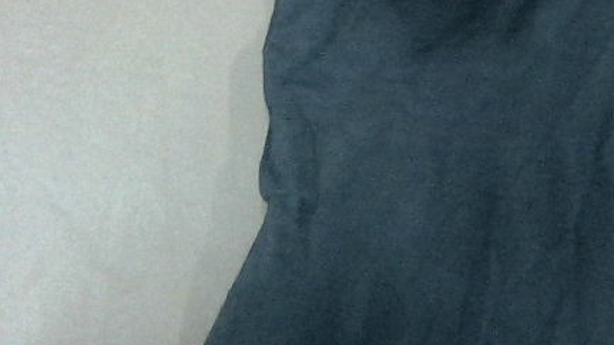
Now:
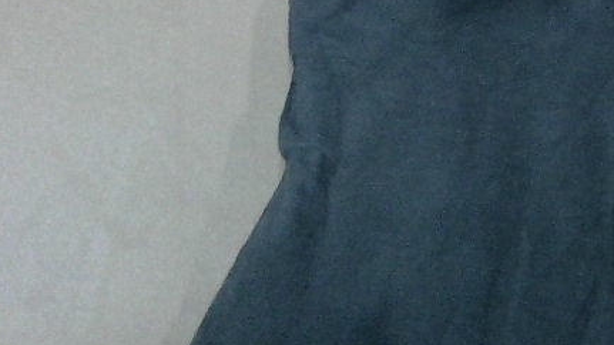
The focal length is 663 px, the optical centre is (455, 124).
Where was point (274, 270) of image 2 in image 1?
[262, 304]
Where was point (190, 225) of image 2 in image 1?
[182, 268]
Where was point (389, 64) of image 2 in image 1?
[360, 105]
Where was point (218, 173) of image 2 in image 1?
[205, 217]
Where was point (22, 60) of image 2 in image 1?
[14, 125]
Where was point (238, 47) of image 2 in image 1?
[217, 98]
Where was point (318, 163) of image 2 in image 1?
[298, 203]
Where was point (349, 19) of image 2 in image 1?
[320, 65]
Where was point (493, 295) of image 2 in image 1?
[466, 314]
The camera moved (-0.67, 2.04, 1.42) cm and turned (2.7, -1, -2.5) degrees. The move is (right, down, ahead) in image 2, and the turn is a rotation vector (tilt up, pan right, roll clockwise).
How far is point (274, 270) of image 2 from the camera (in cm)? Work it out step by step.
Match in image 1: (262, 304)
Lens distortion: small
With the camera's turn undone = (262, 304) rotated by (-2.7, 1, 2.5) degrees = (264, 329)
Parallax in y = 329 − 270 = 59 px
Pixels from centre = 329 − 124 = 205 px
Depth = (focal length × move down − pixels from centre × move ahead) ÷ parallax = (663 × 2.04 − 205 × 1.42) ÷ 59 = (1352.52 − 291.1) ÷ 59 = 1061.42 ÷ 59 = 18.0 cm
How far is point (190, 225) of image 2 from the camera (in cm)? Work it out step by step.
Match in image 1: (182, 268)
Lens distortion: small
With the camera's turn undone = (182, 268) rotated by (-2.7, 1, 2.5) degrees = (186, 288)
Parallax in y = 288 − 225 = 63 px
Pixels from centre = 288 − 124 = 164 px
Depth = (focal length × move down − pixels from centre × move ahead) ÷ parallax = (663 × 2.04 − 164 × 1.42) ÷ 63 = (1352.52 − 232.88) ÷ 63 = 1119.64 ÷ 63 = 17.8 cm
